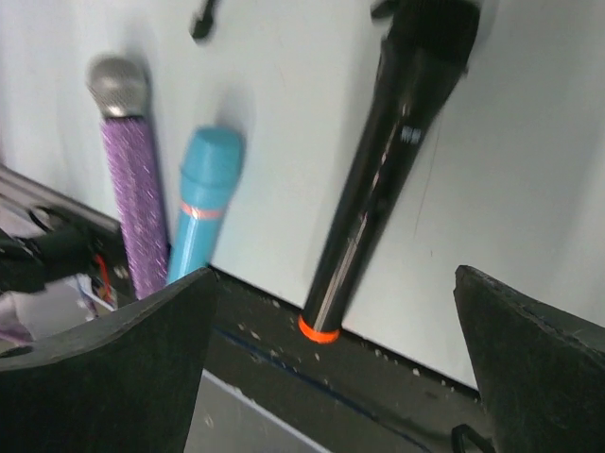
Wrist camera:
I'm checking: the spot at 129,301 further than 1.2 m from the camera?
nope
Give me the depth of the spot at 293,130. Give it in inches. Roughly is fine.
12 in
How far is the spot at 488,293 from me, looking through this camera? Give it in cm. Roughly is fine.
11 cm
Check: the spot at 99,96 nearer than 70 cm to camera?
yep
